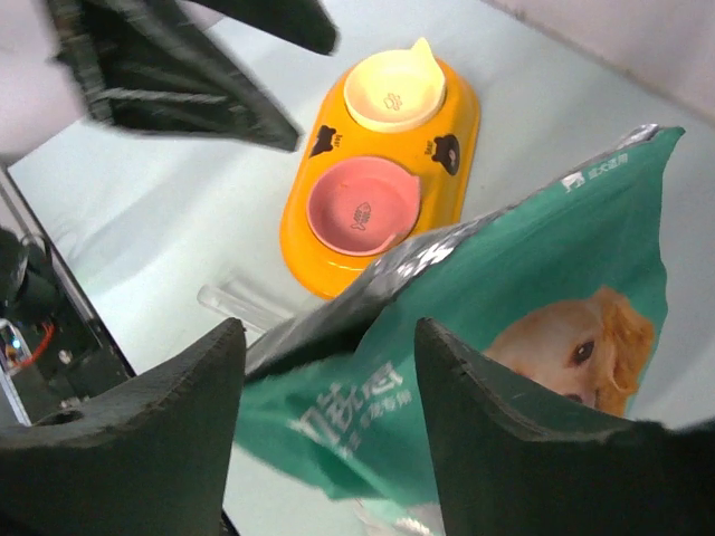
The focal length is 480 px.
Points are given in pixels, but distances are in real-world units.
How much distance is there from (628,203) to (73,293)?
0.612m

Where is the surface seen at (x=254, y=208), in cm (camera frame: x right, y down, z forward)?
(-13.5, -7.8, 62.0)

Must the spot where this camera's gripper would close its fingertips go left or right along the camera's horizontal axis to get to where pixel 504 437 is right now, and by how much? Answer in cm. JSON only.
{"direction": "right", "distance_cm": 3.1}

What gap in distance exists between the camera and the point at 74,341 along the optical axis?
55.6cm

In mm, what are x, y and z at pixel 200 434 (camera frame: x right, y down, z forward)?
(-33, 35, 98)

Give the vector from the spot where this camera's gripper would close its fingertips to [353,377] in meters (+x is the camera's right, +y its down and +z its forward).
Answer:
(0.007, 0.027, 0.047)

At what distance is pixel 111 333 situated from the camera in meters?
0.565

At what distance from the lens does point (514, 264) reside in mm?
199

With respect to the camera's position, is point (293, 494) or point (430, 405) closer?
point (430, 405)

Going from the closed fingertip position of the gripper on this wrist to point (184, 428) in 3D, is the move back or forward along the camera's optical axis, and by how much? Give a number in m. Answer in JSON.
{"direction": "back", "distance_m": 0.061}

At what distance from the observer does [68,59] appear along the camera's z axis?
160 mm

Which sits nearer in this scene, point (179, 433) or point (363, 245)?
point (179, 433)

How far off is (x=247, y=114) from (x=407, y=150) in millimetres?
406

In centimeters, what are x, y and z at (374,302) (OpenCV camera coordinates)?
(0.6, 1.2, 17.5)

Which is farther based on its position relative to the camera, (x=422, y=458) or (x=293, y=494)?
(x=293, y=494)

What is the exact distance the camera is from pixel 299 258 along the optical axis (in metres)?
0.558

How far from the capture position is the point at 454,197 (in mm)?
576

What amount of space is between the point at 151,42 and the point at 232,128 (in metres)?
0.044

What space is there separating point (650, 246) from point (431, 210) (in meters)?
0.323

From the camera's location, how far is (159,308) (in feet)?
1.876

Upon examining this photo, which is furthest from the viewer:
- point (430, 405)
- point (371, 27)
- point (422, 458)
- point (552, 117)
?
point (371, 27)

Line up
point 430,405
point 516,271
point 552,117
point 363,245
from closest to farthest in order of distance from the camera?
point 430,405
point 516,271
point 363,245
point 552,117

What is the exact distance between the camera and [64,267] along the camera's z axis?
23.91 inches

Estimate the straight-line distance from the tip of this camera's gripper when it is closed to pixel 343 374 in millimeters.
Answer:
49

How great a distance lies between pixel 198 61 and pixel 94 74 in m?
0.040

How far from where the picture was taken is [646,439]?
0.043 metres

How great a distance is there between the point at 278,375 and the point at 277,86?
0.617 m
